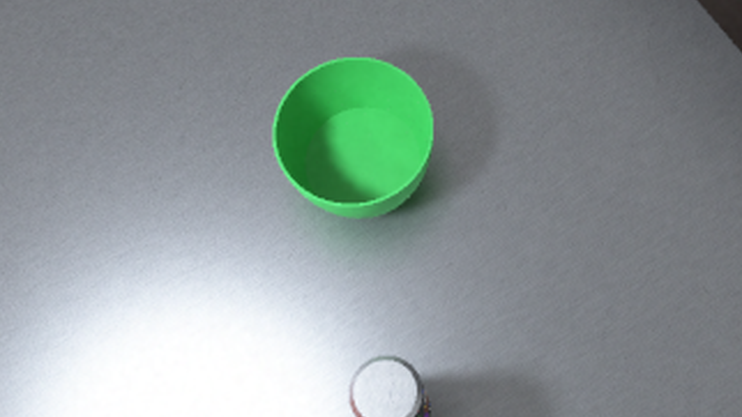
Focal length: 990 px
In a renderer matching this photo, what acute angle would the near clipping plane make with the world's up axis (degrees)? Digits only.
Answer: 72
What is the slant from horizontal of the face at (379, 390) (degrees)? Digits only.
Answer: 0
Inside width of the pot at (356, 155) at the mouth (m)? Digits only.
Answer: 0.130
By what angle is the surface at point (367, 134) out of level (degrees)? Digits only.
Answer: 0
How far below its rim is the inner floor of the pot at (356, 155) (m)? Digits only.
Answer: 0.075
